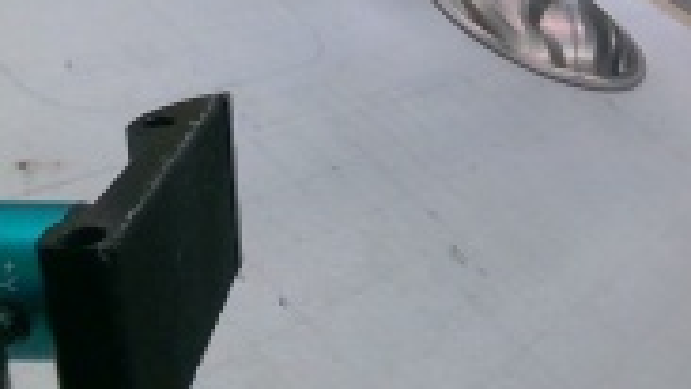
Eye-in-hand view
whats closer to the camera pixel [168, 338] or pixel [590, 32]
pixel [168, 338]
In three-dimensional space, how far apart are pixel [258, 292] and pixel [149, 194]? Roughly is fine.
17 cm
Okay, how far behind pixel [149, 194] does pixel [455, 198] sit? Roughly is fine.
24 cm
pixel [258, 292] or pixel [228, 43] nearer to camera
pixel [258, 292]
